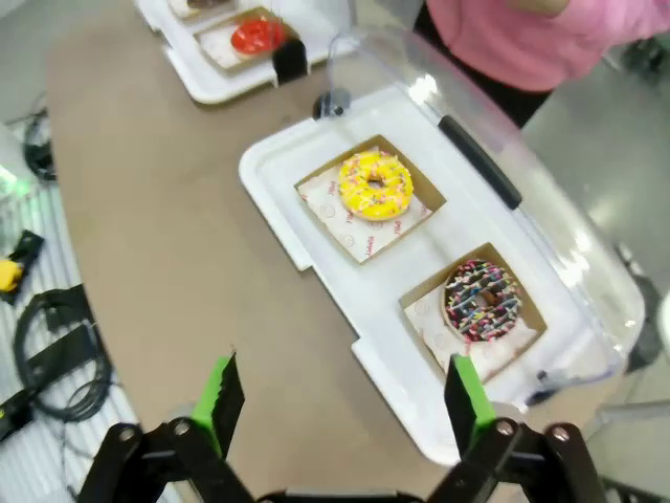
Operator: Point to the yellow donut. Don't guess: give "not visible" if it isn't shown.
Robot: x=376, y=186
